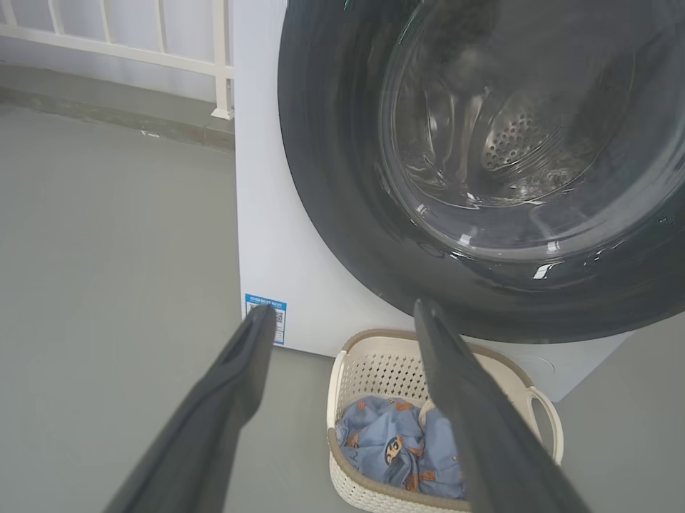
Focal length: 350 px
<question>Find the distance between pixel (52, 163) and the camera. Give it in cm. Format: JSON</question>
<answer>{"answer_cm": 98.8}</answer>
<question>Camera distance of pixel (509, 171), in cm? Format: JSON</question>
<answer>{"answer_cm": 41.0}</answer>
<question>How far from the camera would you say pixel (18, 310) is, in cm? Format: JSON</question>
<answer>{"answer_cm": 60.5}</answer>
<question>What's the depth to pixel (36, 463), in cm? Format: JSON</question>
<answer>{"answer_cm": 43.9}</answer>
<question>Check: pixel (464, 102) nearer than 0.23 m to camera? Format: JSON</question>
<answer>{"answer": false}</answer>
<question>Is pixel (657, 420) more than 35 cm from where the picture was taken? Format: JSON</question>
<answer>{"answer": true}</answer>
